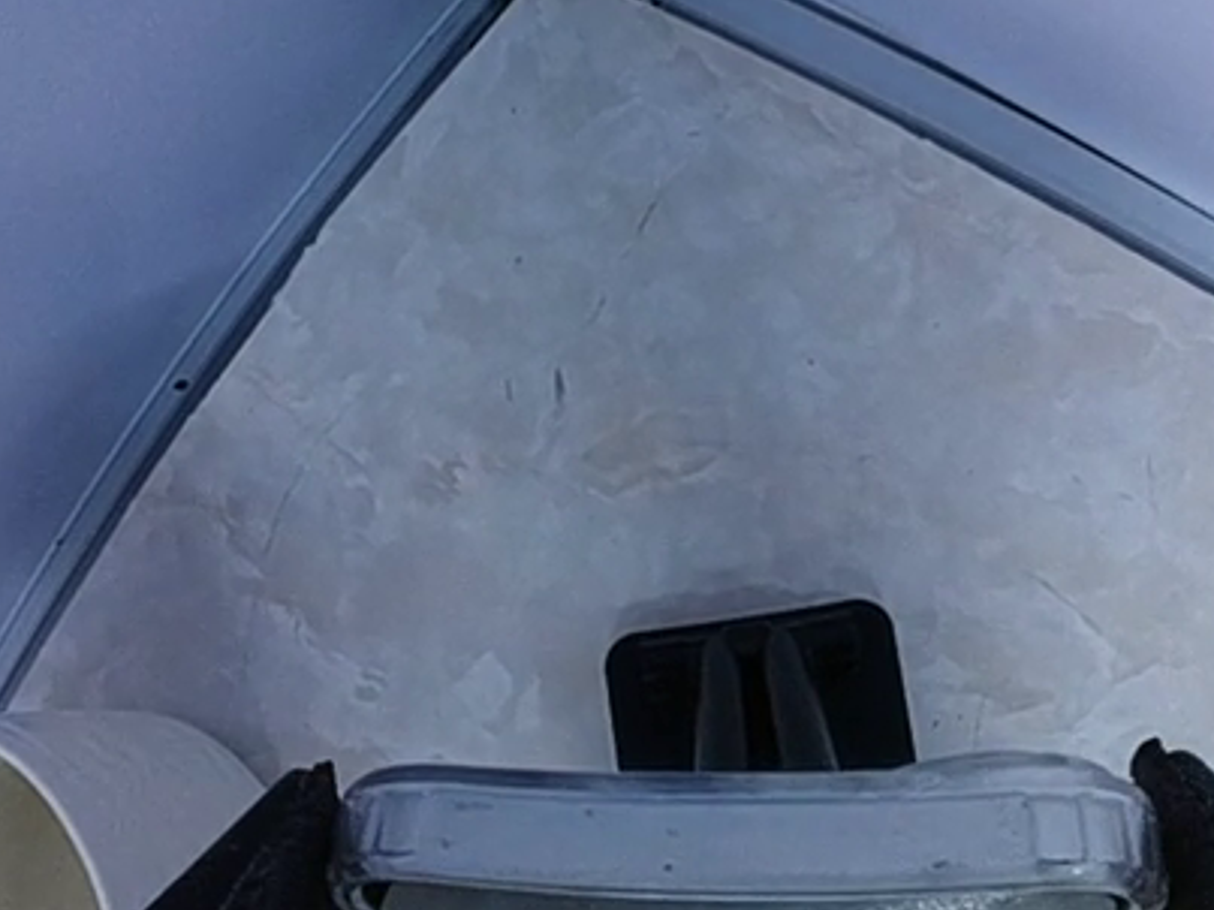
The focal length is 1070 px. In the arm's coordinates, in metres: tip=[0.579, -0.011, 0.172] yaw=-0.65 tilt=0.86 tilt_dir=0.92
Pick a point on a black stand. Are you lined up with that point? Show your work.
Black stand: pixel (772, 691)
Where the gripper would land, going straight down: (739, 829)
Offset right in the picture: about 0.007 m
Offset up in the picture: about 0.018 m
Picture right, in the arm's axes = (cos(yaw), sin(yaw)) = (cos(-0.65), sin(-0.65)) = (0.796, -0.605)
Picture up, in the arm's axes = (-sin(yaw), cos(yaw)) = (0.605, 0.796)
Move = offset right * picture right + offset up * picture up = 0.007 * (0.796, -0.605) + 0.018 * (0.605, 0.796) = (0.016, 0.010) m
Goal = tip + move = (0.579, -0.011) + (0.016, 0.010) = (0.595, -0.001) m
Distance to move = sqrt(0.016^2 + 0.010^2) = 0.019 m
Lined up (within 0.02 m)? 0.019 < 0.02, so yes
